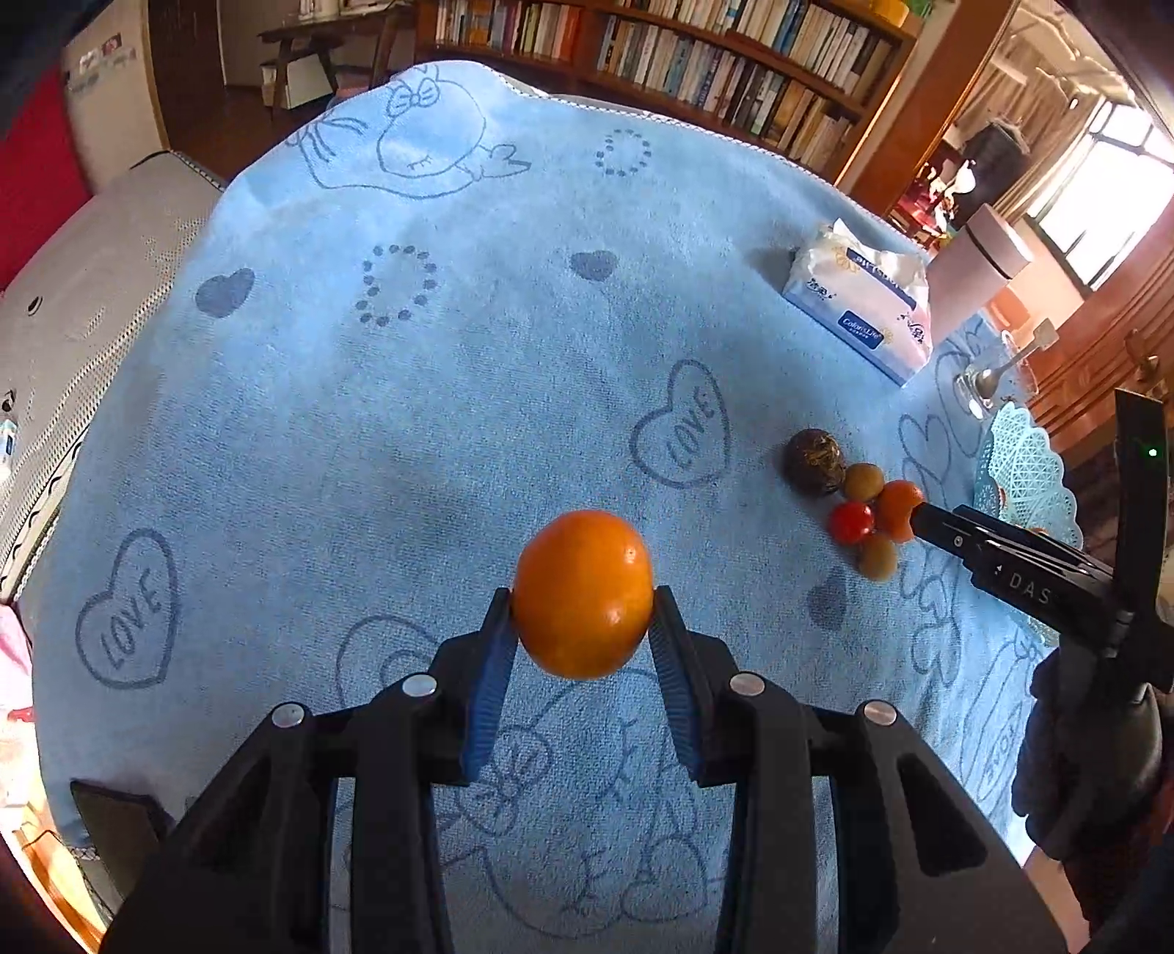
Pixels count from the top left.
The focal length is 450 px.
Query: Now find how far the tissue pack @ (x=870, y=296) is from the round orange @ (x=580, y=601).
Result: 0.312 metres
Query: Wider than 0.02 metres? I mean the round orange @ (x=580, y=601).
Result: yes
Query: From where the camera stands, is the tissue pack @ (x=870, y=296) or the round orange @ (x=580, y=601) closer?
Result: the round orange
